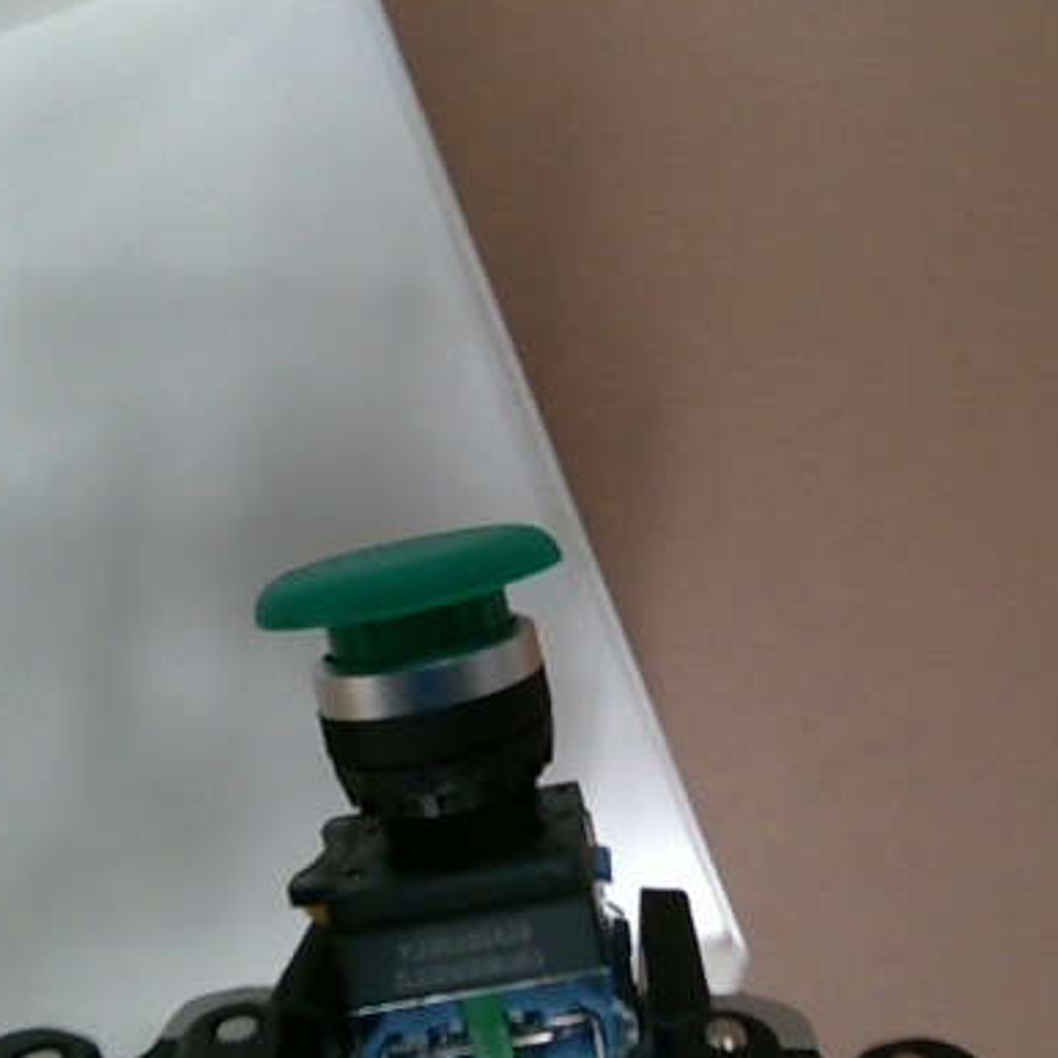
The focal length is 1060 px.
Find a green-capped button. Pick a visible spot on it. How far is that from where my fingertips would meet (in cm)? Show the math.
Where the fingertips would meet: pixel (515, 952), depth: about 16.4 cm
Green-capped button: pixel (409, 601), depth: about 13.2 cm
Ahead = object depth - fingertip depth = 13.2 - 16.4 = -3.2 cm
Right of the fingertips: about -1.1 cm
Down from the fingertips: about -5.5 cm
Distance = sqrt(ahead^2 + right^2 + down^2) = sqrt((-3.2)^2 + (-1.1)^2 + (-5.5)^2) = 6.5 cm
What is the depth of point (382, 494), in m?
0.24
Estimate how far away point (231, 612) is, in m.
0.24
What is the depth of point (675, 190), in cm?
31.3
